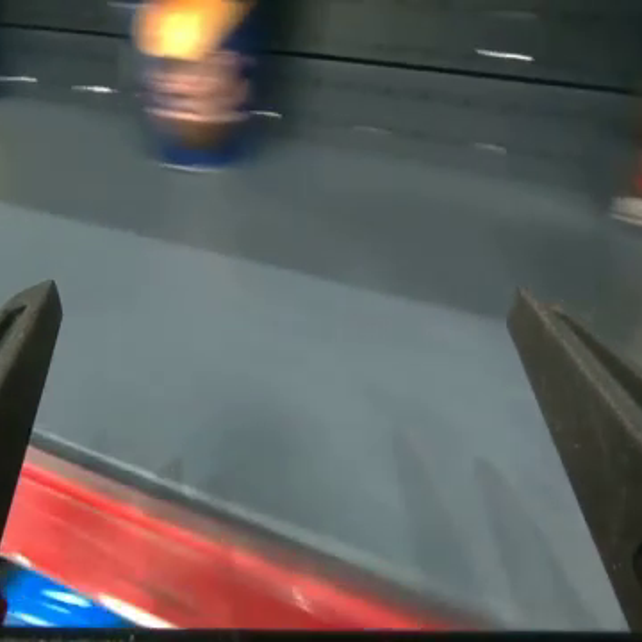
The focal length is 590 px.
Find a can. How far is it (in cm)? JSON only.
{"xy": [197, 34], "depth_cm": 32.9}
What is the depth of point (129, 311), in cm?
27.5
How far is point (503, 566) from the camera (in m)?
0.183
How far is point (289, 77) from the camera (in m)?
0.428
